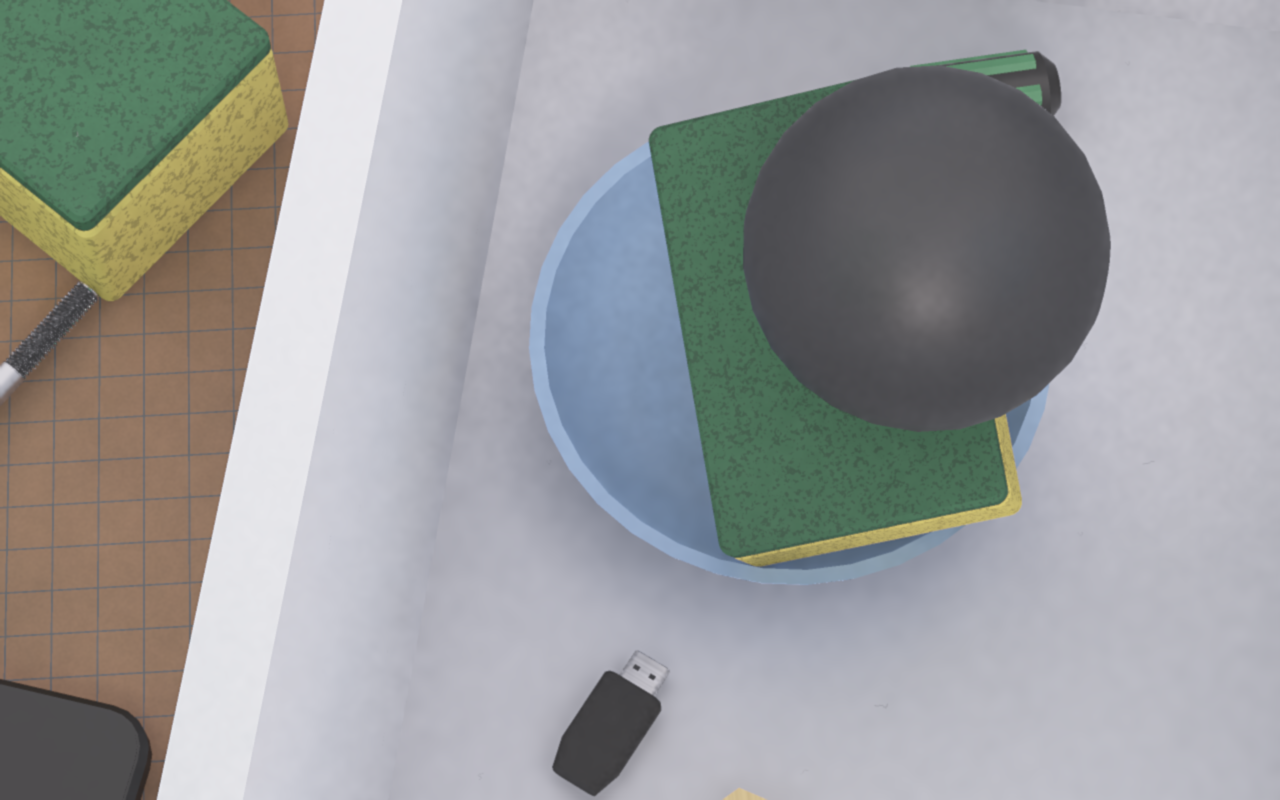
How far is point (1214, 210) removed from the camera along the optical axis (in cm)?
68.5

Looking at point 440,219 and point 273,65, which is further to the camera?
point 273,65

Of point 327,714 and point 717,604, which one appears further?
point 717,604

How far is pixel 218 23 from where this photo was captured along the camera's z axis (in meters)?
0.66

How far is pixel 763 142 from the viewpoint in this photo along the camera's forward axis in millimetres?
621

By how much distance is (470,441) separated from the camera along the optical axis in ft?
2.18

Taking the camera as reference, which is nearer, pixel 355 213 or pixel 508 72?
pixel 355 213

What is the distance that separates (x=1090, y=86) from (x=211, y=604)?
29.0 cm

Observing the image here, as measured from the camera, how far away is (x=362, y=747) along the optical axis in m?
0.59

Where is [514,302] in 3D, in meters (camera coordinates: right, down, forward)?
(-0.026, -0.020, 0.678)

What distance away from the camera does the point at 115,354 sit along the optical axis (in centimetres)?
67.7

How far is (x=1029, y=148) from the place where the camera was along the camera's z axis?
55.3 centimetres

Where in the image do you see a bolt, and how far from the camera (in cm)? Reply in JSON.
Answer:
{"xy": [45, 338], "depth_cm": 67.1}

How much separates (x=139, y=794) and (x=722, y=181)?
16.6 cm

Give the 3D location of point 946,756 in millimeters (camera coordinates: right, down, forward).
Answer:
(61, 71, 639)

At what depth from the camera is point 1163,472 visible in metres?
0.66

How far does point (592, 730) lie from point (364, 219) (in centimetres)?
16.2

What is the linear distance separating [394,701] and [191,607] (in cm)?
5.5

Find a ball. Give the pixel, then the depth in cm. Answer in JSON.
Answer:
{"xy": [926, 248], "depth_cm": 54.4}
